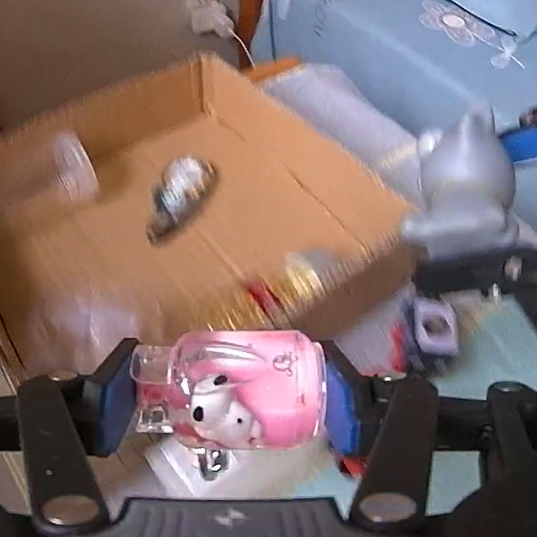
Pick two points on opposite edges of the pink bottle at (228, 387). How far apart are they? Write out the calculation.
Physical size ≈ 3.0 cm
Endpoints: (228, 332), (228, 449)
Size in the image = 449 - 332 = 117 px
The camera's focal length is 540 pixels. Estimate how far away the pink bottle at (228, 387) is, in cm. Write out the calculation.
Distance from the camera = focal length · physical size / size in the image = 540 · 3.0 / 117 = 13.8 cm
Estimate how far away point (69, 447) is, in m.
0.074
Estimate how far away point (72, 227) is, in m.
0.398
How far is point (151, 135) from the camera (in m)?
0.468
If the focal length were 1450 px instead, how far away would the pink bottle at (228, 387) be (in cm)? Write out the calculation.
Distance from the camera = focal length · physical size / size in the image = 1450 · 3.0 / 117 = 37.2 cm
